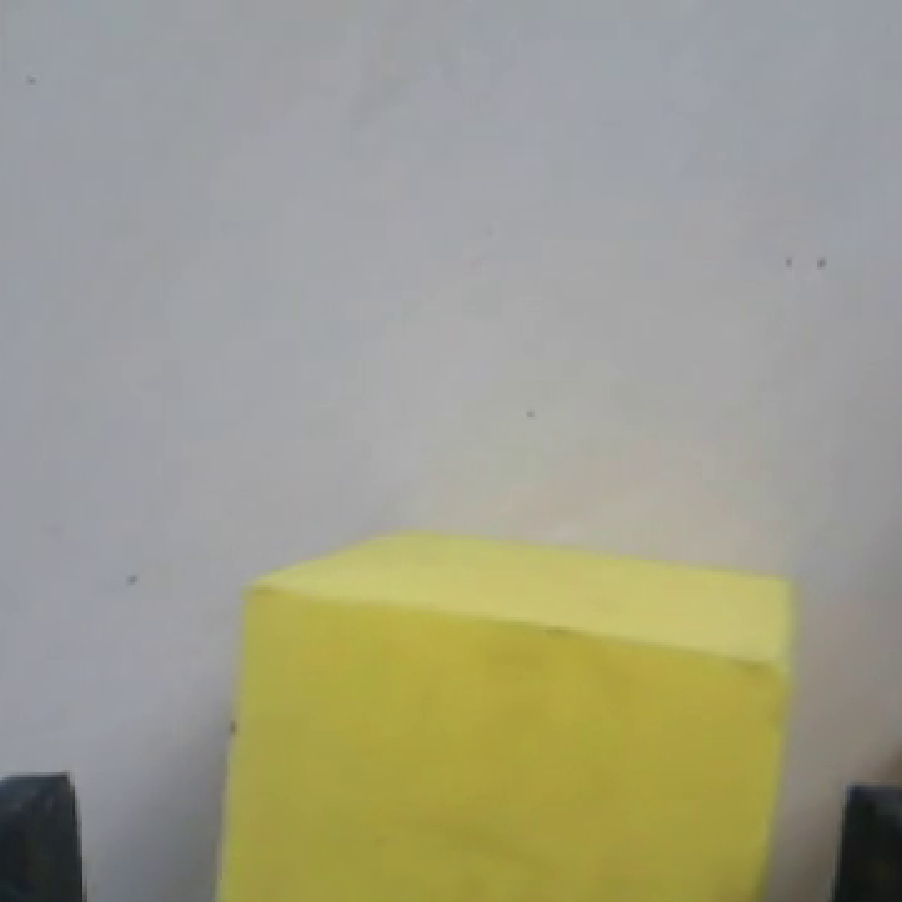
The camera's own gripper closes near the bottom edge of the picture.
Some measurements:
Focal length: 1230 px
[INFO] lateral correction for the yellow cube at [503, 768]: 0.3 centimetres to the right
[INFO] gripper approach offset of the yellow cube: 0.8 centimetres
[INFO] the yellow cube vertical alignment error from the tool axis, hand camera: 0.7 centimetres up
